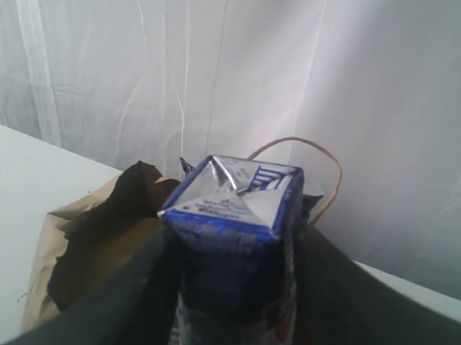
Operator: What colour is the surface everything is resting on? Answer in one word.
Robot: White
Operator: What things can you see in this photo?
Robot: An open brown paper bag with a thin looped handle, a shiny blue and silver package, dark blurry gripper fingers and a pale, sheet-like backdrop.
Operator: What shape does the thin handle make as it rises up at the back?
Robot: A curved arch
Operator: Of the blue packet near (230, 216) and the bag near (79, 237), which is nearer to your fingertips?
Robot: the blue packet
